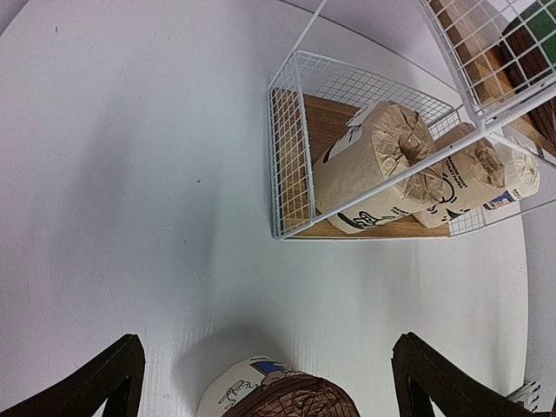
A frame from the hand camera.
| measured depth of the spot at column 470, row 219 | 18.1 in |
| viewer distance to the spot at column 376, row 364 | 12.4 in |
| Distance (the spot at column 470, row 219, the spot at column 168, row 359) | 20.7 in |
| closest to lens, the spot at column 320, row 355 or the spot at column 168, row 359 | the spot at column 168, row 359 |
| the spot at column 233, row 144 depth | 13.0 in |
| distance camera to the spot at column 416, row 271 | 14.8 in |
